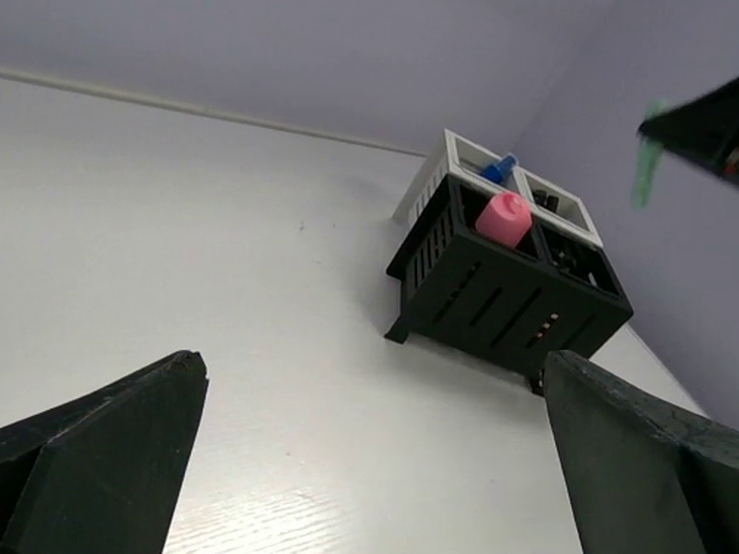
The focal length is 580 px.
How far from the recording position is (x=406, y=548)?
14.87 inches

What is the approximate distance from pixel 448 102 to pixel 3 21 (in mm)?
572

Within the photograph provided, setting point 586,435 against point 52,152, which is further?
point 52,152

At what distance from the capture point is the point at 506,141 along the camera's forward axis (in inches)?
40.09

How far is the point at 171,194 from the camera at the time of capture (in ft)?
1.794

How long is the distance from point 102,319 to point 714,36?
82.3 cm

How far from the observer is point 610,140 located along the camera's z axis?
34.80 inches

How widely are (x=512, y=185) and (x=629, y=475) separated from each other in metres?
0.550

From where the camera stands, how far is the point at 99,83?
64.5 cm

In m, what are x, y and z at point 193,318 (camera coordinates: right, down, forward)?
(-0.135, 0.032, 0.445)

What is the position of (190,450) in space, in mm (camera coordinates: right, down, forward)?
(-44, 43, 142)

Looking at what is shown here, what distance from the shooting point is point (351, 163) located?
30.23 inches

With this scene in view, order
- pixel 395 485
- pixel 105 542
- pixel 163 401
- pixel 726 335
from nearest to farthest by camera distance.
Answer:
pixel 105 542 → pixel 163 401 → pixel 395 485 → pixel 726 335

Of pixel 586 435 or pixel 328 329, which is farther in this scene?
pixel 328 329

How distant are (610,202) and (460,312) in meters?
0.496

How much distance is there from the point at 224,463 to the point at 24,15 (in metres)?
0.488

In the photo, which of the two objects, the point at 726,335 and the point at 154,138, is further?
the point at 726,335

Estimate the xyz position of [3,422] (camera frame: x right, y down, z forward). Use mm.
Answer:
(-205, 82, 326)

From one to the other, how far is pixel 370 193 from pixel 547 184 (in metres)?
0.215

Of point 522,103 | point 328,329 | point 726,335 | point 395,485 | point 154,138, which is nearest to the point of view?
point 395,485

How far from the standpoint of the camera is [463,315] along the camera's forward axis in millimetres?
513

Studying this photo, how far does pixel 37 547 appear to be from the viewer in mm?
83

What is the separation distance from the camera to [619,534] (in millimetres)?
99
